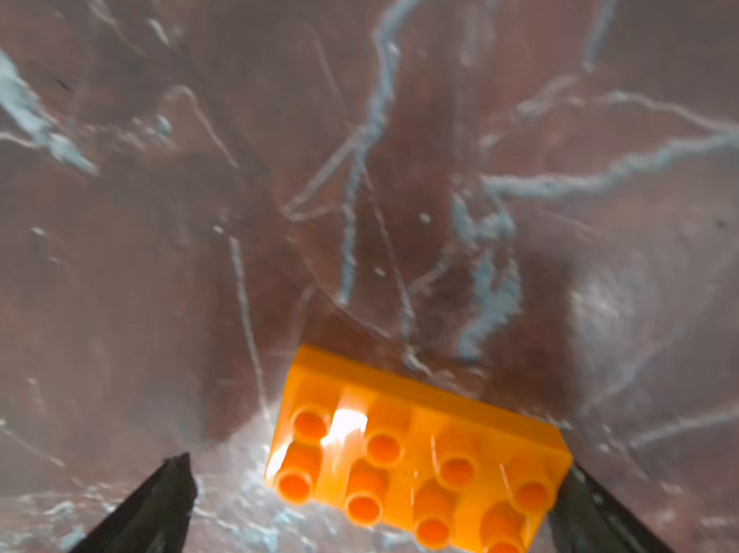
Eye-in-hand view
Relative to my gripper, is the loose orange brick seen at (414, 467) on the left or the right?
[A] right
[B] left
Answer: A
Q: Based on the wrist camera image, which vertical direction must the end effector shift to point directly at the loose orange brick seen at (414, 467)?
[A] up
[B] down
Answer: A
